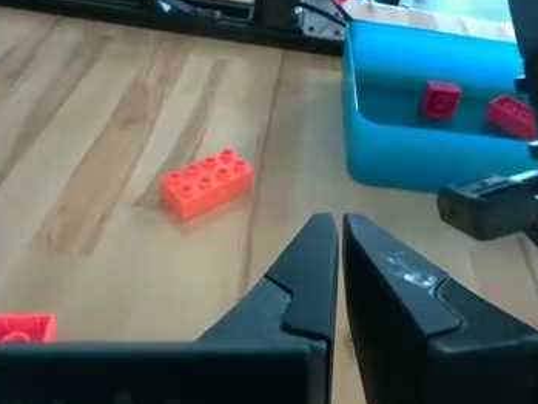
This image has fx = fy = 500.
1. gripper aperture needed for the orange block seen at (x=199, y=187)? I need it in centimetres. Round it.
4
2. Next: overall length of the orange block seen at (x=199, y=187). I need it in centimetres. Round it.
7
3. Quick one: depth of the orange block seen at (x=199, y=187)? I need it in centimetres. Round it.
37
